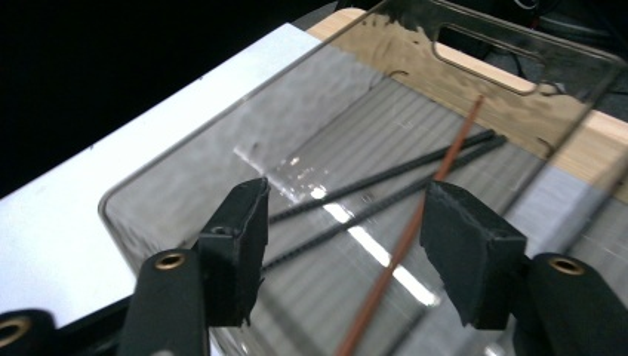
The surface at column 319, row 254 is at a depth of 21.7 centimeters.
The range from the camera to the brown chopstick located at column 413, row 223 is 21.8 centimeters.
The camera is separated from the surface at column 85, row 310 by 21.8 centimeters.
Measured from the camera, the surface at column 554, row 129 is 22.4 centimeters away.
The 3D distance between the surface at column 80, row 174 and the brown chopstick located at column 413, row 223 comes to 28.9 centimeters.
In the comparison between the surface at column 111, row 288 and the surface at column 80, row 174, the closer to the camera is the surface at column 111, row 288.
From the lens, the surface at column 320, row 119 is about 27.1 centimeters away.
